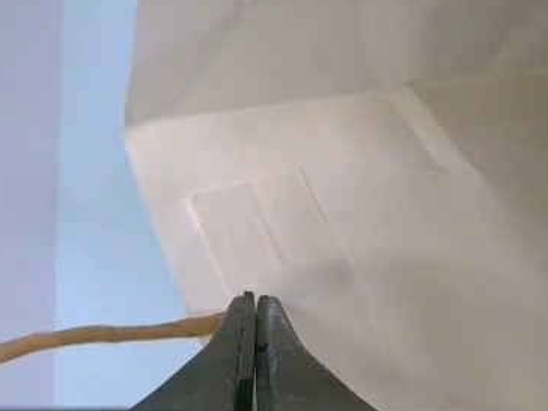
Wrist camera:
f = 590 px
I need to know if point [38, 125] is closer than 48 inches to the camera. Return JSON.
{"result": true}
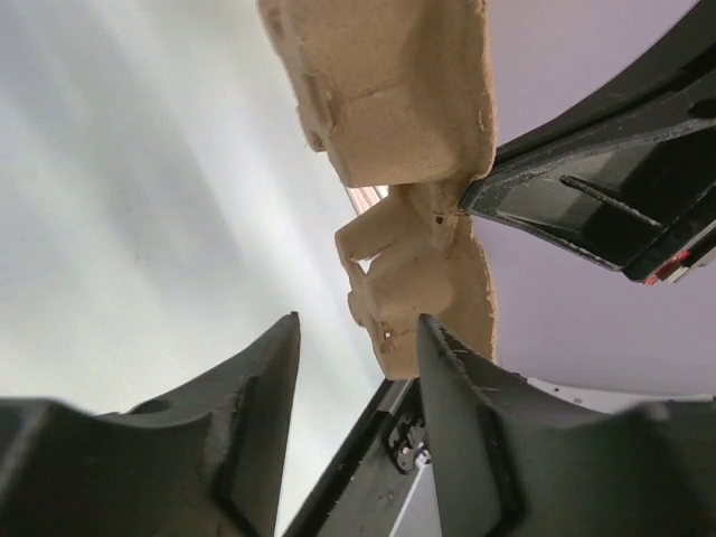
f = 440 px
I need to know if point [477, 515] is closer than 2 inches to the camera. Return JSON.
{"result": false}
